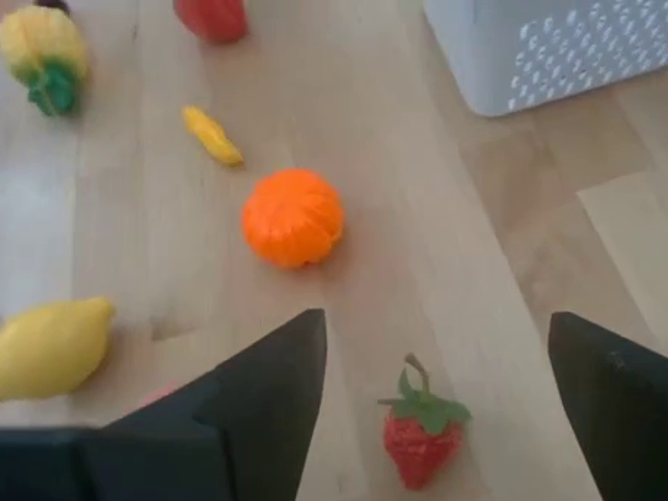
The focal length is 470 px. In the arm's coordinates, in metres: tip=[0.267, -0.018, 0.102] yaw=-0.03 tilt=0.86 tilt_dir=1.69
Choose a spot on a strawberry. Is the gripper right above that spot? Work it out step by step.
Strawberry: at (420, 433)
Spot straight below the gripper: (464, 412)
Error right in the picture ≈ -0.018 m
Error up in the picture ≈ -0.009 m
Picture right, in the arm's axes = (cos(yaw), sin(yaw)) = (cos(-0.03), sin(-0.03)) = (1.000, -0.030)
Picture up, in the arm's axes = (-sin(yaw), cos(yaw)) = (0.030, 1.000)
Move = error right · picture right + error up · picture up = -0.018 · (1.000, -0.030) + (-0.009) · (0.030, 1.000) = (-0.018, -0.008) m
New position = tip + move = (0.267, -0.018) + (-0.018, -0.008) = (0.249, -0.026) m
Distance to move = √((-0.018)² + (-0.008)²) = 0.01970 m
Lined up (within 0.02 m)? 0.01970 < 0.02, so yes
